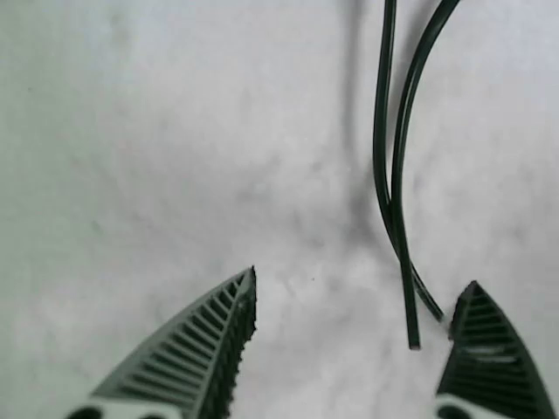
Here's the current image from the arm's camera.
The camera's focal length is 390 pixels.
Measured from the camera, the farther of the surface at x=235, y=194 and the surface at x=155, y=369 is the surface at x=235, y=194.
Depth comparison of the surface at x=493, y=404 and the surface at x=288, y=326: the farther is the surface at x=288, y=326.
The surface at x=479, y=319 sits 3.8 inches from the camera.
